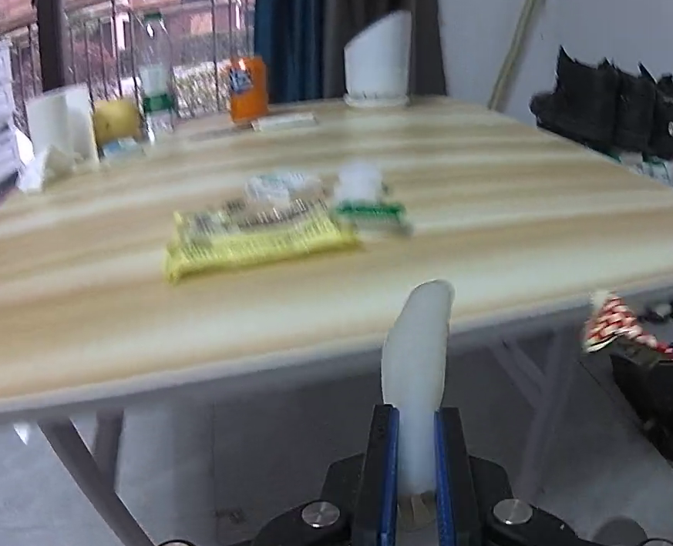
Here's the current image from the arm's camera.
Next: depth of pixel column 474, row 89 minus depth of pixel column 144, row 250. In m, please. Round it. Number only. 1.28
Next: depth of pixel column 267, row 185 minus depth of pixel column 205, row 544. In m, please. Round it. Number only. -0.24
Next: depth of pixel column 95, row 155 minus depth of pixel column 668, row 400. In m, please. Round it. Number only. 0.50
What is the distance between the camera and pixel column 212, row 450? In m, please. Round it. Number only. 0.79
